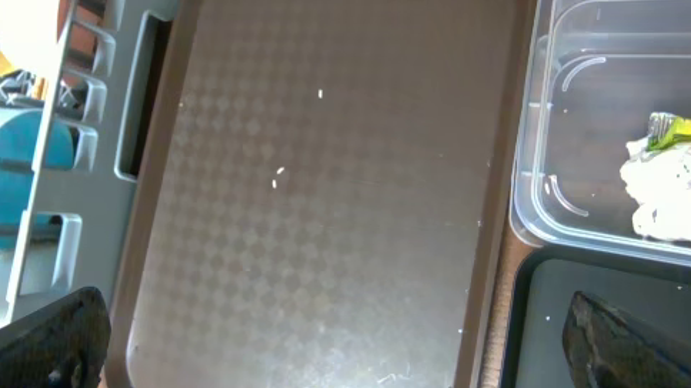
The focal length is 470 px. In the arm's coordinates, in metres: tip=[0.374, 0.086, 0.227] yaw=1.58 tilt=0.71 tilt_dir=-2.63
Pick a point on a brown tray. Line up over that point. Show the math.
Brown tray: at (300, 307)
Going straight down, the gripper lands at: (463, 272)
Offset right in the image ~ -0.117 m
Offset up in the image ~ -0.029 m
Image right, in the arm's axes = (cos(yaw), sin(yaw)) = (cos(1.58), sin(1.58)) = (-0.009, 1.000)
Image up, in the arm's axes = (-sin(yaw), cos(yaw)) = (-1.000, -0.009)
Move = offset right * image right + offset up * image up = -0.117 * (-0.009, 1.000) + (-0.029) * (-1.000, -0.009) = (0.030, -0.117) m
New position = tip + move = (0.374, 0.086) + (0.030, -0.117) = (0.404, -0.031) m
Length of the move = sqrt(0.030**2 + (-0.117)**2) = 0.121 m
Lined up already (within 0.02 m)? 0.121 >= 0.02, so no
